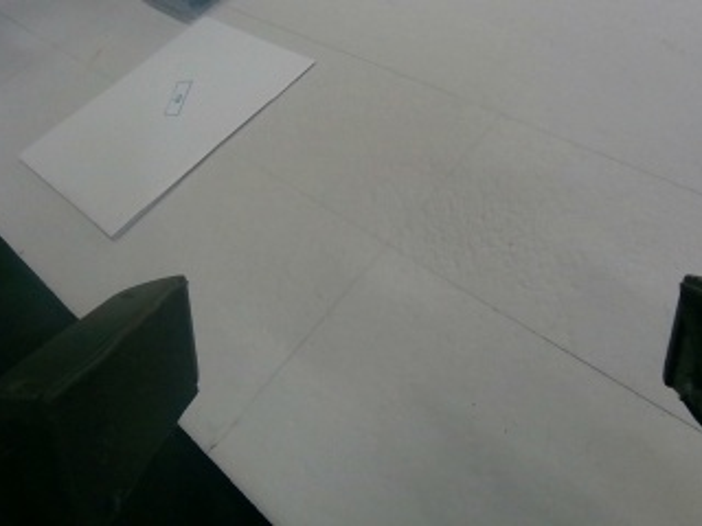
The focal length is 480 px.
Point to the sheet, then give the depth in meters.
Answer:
(170,115), 0.283 meters

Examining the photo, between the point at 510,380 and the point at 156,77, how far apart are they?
27.5 centimetres

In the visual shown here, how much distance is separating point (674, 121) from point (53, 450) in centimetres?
25.5

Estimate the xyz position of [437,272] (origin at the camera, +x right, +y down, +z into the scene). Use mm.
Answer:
(36, 4, 196)

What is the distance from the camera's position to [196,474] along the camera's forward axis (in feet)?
0.579

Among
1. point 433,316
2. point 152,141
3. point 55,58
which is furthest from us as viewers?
point 55,58

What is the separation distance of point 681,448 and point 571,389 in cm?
3.7

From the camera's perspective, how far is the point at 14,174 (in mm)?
285

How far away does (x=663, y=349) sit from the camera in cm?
16.1

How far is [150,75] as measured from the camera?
1.010 feet

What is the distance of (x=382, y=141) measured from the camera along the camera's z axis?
24.0cm

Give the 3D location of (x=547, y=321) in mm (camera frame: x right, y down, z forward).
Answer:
(75, 22, 176)

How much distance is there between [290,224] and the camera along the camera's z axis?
22.5cm

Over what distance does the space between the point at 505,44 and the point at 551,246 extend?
0.438 ft

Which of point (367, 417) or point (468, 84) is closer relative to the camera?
point (367, 417)

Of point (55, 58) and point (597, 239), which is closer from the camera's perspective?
point (597, 239)

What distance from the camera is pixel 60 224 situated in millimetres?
256

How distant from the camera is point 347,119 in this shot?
0.829ft
